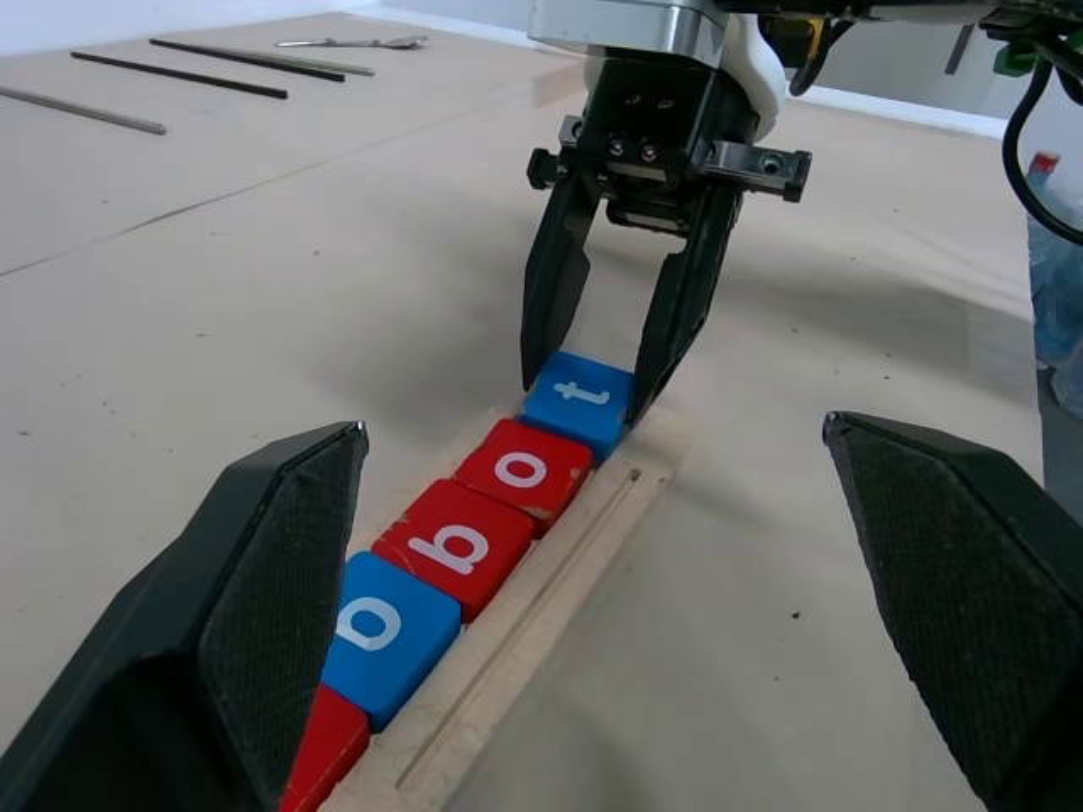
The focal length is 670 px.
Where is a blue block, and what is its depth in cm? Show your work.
Location: (396, 626)
Edge pixels: (347, 697), (414, 577)
Apparent size = √((414 − 347)² + (697 − 577)²) = 137 px
True size ≈ 3.0 cm
Depth = focal length × true size ÷ apparent size = 670 × 3.0 ÷ 137 = 14.7 cm
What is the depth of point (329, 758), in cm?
12.3
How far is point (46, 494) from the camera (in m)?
0.186
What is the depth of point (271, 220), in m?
0.334
